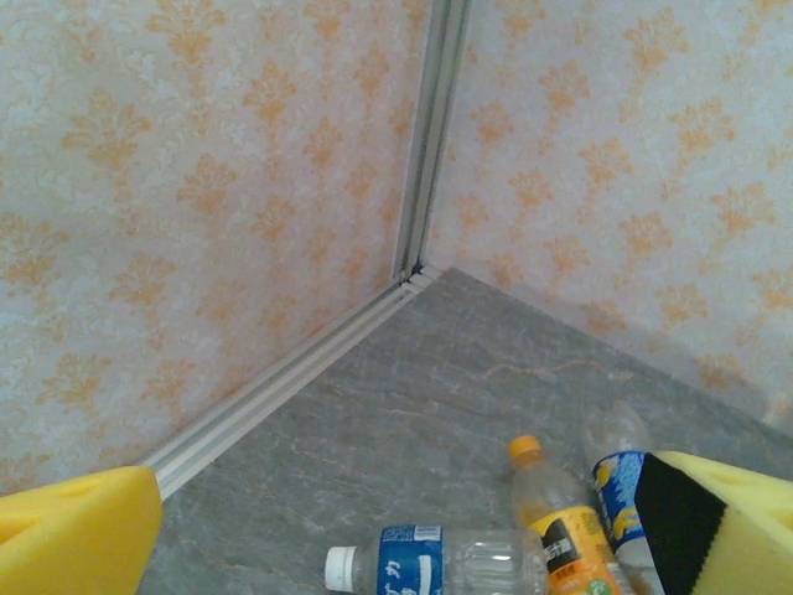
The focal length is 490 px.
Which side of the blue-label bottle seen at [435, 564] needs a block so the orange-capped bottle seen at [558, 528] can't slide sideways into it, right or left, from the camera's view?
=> right
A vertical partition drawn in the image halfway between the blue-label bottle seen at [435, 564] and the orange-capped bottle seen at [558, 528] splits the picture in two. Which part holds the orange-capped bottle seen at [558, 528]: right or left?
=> right
